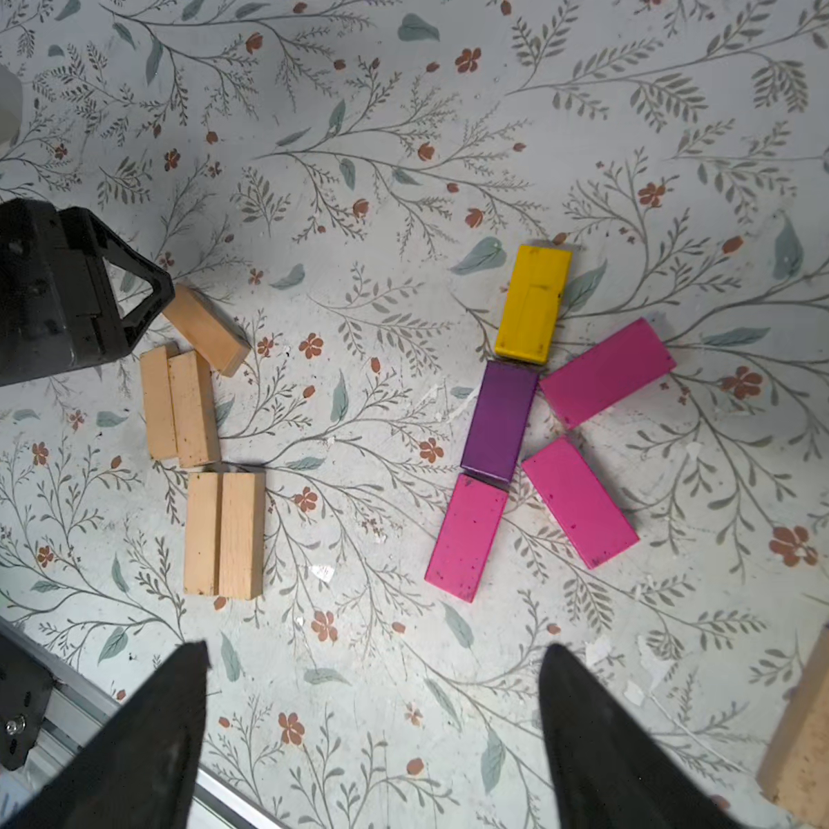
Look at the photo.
Q: Which of the gripper's sides, left or right, faces the yellow block seen at (x=531, y=303) from the wrist camera's view?
A: right
Q: Would a rule saying the gripper must be to the left of the purple block seen at (x=499, y=418), in the camera's view, be satisfied?
A: yes
